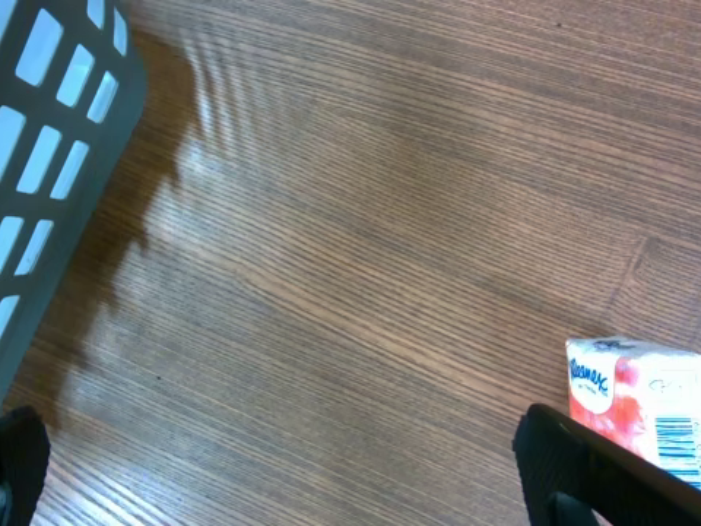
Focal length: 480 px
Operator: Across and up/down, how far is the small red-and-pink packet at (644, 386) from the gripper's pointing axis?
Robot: Go 12.5 cm right and 3.7 cm down.
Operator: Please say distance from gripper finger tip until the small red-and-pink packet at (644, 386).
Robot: 14.3 cm, roughly.
